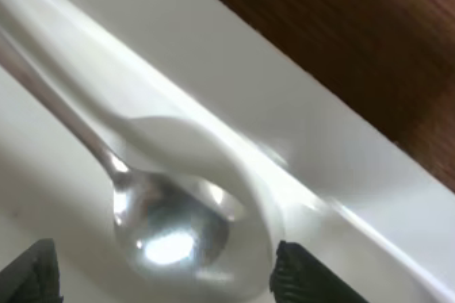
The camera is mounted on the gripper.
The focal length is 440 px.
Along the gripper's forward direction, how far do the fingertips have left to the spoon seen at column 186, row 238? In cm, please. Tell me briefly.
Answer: Close to 4.9 centimetres.
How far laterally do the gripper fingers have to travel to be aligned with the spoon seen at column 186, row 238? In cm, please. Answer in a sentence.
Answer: That's 0.7 centimetres right.
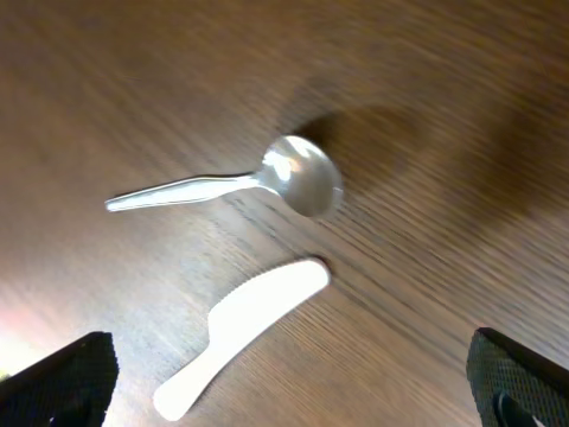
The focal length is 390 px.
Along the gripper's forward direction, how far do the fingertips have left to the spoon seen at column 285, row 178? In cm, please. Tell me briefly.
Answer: Close to 4.6 centimetres.
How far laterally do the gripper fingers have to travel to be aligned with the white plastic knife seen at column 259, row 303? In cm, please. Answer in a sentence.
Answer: That's 1.5 centimetres left.
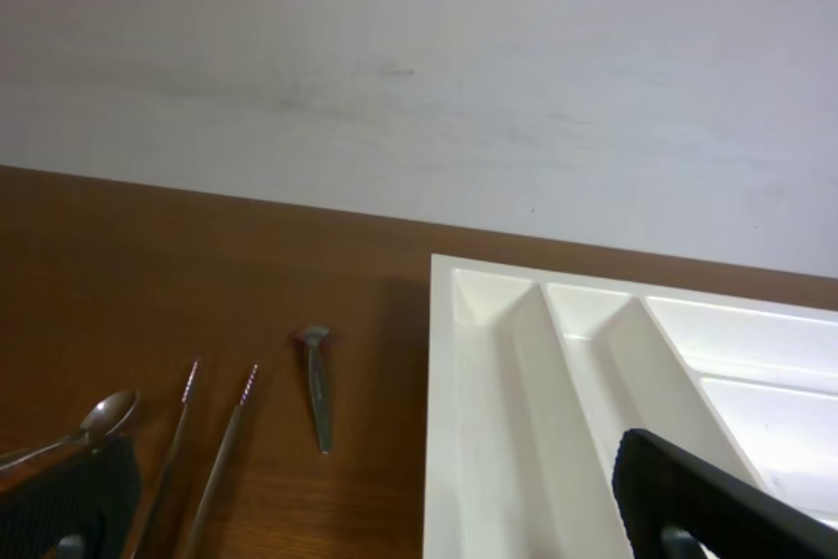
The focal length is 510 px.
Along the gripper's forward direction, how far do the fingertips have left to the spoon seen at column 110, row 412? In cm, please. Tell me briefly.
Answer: Close to 16.9 centimetres.
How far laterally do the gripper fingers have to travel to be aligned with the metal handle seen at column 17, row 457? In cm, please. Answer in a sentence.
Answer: That's 19.9 centimetres left.
